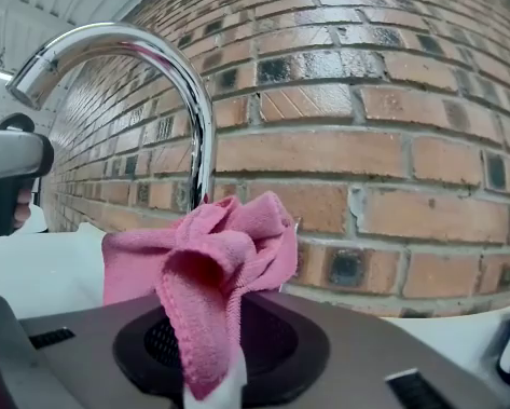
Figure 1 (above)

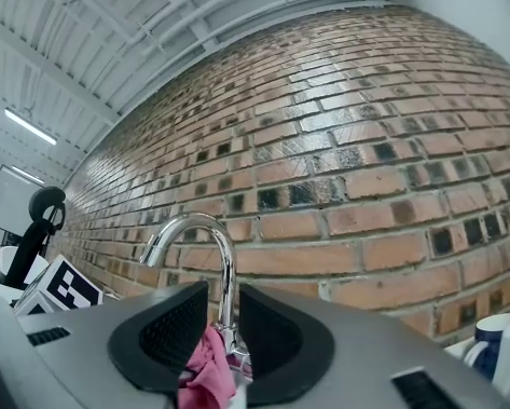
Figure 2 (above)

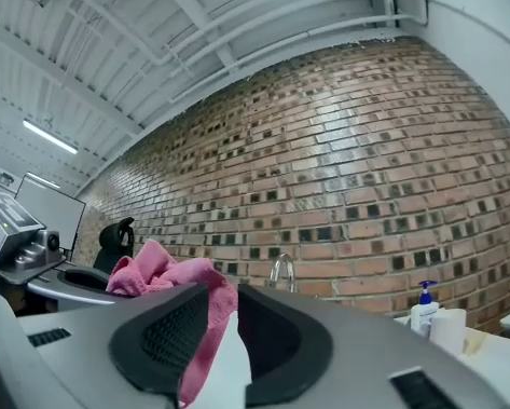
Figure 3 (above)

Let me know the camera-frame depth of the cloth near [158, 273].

0.127m

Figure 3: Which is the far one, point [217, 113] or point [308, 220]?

Point [217, 113]

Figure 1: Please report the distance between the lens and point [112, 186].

0.301m

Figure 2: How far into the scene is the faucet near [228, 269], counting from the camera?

0.227m

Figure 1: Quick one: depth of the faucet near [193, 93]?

0.108m

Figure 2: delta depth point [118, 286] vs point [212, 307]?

0.110m

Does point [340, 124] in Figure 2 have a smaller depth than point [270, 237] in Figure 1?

No

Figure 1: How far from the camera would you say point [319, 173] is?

0.173m

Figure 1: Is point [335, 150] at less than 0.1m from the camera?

No

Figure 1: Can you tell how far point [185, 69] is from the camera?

0.095m

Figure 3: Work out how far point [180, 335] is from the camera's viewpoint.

0.067m

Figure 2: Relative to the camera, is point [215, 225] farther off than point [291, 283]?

No

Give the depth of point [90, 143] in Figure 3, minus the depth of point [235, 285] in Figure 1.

1.785m

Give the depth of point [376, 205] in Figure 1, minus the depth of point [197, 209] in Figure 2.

-0.244m

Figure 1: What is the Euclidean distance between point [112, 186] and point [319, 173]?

0.431m

